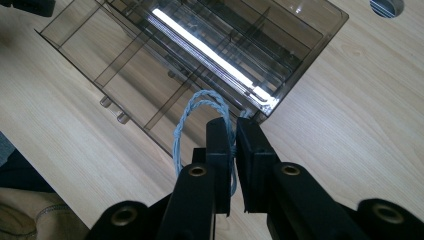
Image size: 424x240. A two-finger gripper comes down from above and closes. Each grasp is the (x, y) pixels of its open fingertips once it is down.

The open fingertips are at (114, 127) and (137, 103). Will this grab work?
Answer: Yes

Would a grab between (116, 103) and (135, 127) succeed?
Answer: No

